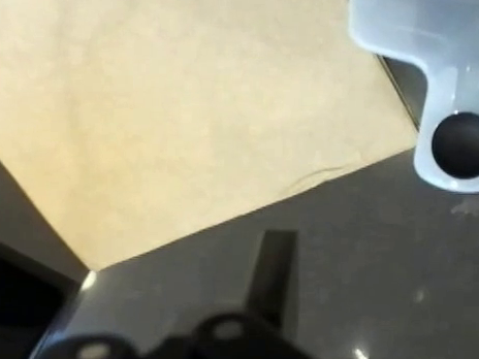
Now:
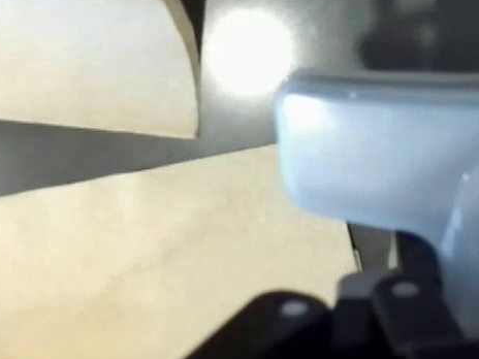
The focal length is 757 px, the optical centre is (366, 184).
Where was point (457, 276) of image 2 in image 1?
moved
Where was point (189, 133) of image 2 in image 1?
out of view
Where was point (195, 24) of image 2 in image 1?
out of view
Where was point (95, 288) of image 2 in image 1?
[75, 59]
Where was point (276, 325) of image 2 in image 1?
on the gripper
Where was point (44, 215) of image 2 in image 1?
out of view
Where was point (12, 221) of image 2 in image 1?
out of view
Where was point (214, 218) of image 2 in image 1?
out of view
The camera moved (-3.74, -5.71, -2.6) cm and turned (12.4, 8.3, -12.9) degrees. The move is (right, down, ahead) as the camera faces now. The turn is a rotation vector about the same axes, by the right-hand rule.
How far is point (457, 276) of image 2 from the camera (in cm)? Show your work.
Same point in image 1: it moved, so can't triangulate
Depth by eye: about 14.3 cm
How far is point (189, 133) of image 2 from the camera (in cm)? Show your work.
Same point in image 1: out of view, so can't triangulate
Depth by eye: about 28.5 cm
